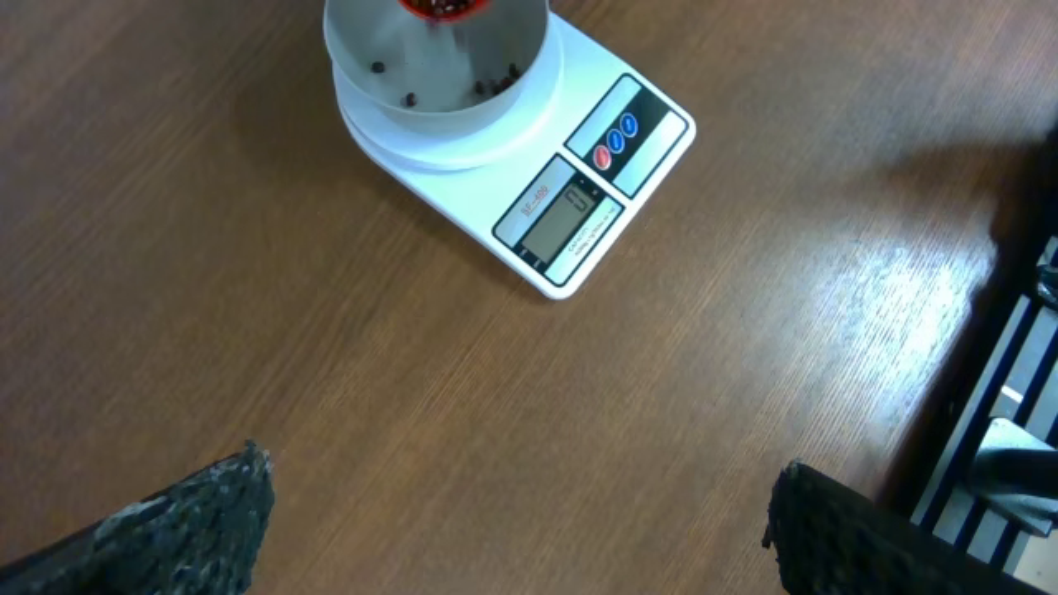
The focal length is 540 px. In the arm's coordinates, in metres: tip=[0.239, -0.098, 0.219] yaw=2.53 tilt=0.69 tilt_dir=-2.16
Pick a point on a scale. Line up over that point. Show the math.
Scale: at (541, 182)
Going straight down, the gripper lands at: (532, 444)
Gap right in the picture ≈ 0.004 m
Gap up in the picture ≈ 0.157 m
Picture right, in the arm's axes = (cos(yaw), sin(yaw)) = (cos(2.53), sin(2.53)) = (-0.819, 0.574)
Picture up, in the arm's axes = (-sin(yaw), cos(yaw)) = (-0.574, -0.819)
Move = gap right * picture right + gap up * picture up = 0.004 * (-0.819, 0.574) + 0.157 * (-0.574, -0.819) = (-0.093, -0.126) m
Target = tip + move = (0.239, -0.098) + (-0.093, -0.126) = (0.146, -0.224) m
Length of the move = sqrt((-0.093)^2 + (-0.126)^2) = 0.157 m
Lined up before moving (within 0.02 m)? 0.157 >= 0.02, so no
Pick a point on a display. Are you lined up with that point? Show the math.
Display: at (567, 214)
Going straight down, the gripper lands at: (532, 444)
Gap right in the picture ≈ 0.021 m
Gap up in the picture ≈ 0.138 m
Picture right, in the arm's axes = (cos(yaw), sin(yaw)) = (cos(2.53), sin(2.53)) = (-0.819, 0.574)
Picture up, in the arm's axes = (-sin(yaw), cos(yaw)) = (-0.574, -0.819)
Move = gap right * picture right + gap up * picture up = 0.021 * (-0.819, 0.574) + 0.138 * (-0.574, -0.819) = (-0.096, -0.101) m
Target = tip + move = (0.239, -0.098) + (-0.096, -0.101) = (0.143, -0.199) m
Length of the move = sqrt((-0.096)^2 + (-0.101)^2) = 0.139 m
Lined up (within 0.02 m)? 0.139 >= 0.02, so no
